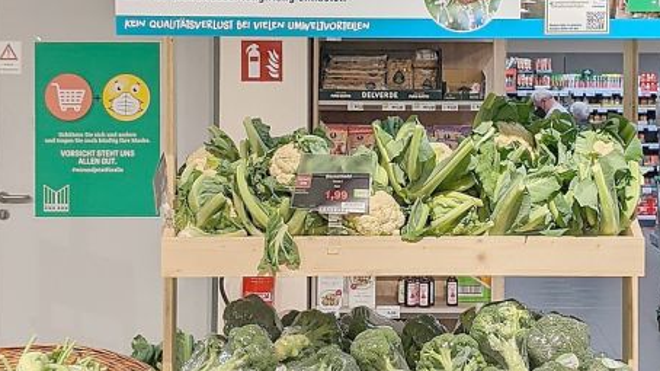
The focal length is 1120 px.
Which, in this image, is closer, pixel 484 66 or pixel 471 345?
pixel 471 345

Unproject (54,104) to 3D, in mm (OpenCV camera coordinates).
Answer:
(-1529, -459, 6434)

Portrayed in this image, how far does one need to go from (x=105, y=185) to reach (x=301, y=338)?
3776 mm

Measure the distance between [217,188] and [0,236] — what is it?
158 inches

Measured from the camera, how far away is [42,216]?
21.2ft

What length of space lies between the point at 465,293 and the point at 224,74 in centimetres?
174

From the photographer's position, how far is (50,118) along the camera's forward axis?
643 centimetres

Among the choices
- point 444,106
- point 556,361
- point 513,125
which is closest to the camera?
point 556,361

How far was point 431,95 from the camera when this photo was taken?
6013 mm

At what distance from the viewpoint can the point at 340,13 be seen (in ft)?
9.61

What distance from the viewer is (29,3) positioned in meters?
6.44

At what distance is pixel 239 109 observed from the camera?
19.6 feet

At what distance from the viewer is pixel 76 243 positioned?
645cm

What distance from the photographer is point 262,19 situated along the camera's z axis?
9.65 feet

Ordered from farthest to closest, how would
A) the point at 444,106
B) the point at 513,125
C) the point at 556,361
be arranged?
the point at 444,106 → the point at 513,125 → the point at 556,361

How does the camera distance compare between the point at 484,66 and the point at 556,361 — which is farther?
the point at 484,66

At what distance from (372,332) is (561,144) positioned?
764mm

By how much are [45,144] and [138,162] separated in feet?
1.76

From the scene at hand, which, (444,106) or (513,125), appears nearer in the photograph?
(513,125)

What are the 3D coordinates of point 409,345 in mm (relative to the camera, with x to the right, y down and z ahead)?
(215, 431, 3022)

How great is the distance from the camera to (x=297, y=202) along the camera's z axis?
8.77ft

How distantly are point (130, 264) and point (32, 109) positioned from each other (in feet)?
3.35

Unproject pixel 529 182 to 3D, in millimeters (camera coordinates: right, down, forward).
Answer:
(503, -7, 2782)
